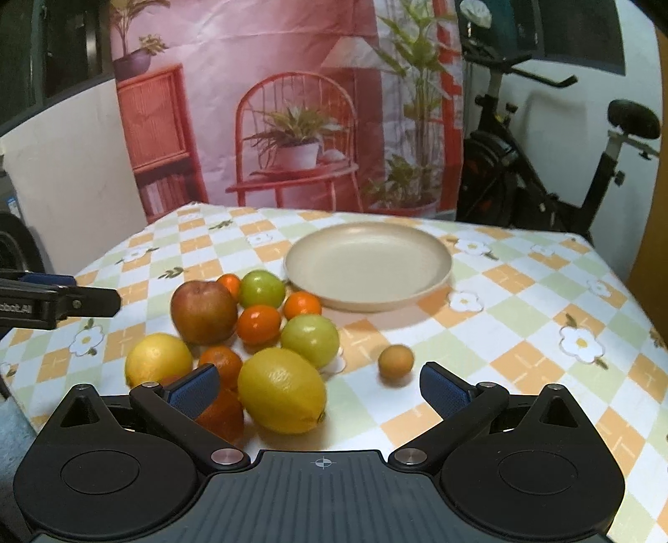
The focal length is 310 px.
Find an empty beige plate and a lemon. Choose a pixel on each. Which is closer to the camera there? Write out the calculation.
Empty beige plate: at (368, 267), depth ≈ 37.7 cm
Lemon: at (282, 391), depth ≈ 18.2 cm
Compare the depths: 18.2 < 37.7
Answer: lemon
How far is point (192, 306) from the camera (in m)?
0.263
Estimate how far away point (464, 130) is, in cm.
116.6
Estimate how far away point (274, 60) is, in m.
0.754
